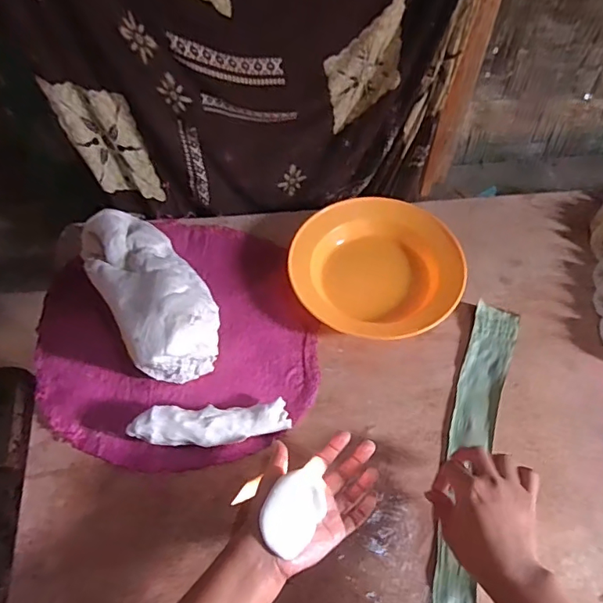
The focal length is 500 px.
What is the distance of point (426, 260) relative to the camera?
68.1 cm

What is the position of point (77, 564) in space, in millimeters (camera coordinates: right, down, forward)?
(-219, 260, 461)

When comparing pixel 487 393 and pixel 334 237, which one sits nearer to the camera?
pixel 487 393

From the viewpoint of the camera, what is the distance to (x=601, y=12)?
779 mm

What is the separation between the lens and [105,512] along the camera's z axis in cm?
49.4

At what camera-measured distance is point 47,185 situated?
93.7cm

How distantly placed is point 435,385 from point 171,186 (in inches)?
17.29

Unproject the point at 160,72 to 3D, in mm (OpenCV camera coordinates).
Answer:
(-148, -234, 611)

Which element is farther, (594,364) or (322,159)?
(322,159)

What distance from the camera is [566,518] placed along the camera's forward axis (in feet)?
1.624

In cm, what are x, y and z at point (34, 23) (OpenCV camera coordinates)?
(-25.5, -25.6, 56.2)

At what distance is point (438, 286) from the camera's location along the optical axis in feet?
2.148

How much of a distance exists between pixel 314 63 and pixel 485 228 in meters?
0.310

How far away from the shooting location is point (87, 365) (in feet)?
1.991

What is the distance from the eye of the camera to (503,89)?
2.810ft

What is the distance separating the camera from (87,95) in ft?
2.041

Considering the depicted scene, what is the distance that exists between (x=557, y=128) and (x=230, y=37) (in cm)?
60.3

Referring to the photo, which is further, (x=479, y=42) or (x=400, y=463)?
(x=479, y=42)

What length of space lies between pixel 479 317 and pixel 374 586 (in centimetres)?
35.6

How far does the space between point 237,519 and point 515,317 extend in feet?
1.400

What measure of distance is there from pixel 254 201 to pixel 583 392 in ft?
1.659

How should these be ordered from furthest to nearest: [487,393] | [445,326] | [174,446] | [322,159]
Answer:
[322,159] → [445,326] → [487,393] → [174,446]

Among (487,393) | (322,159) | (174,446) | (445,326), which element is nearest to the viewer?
(174,446)
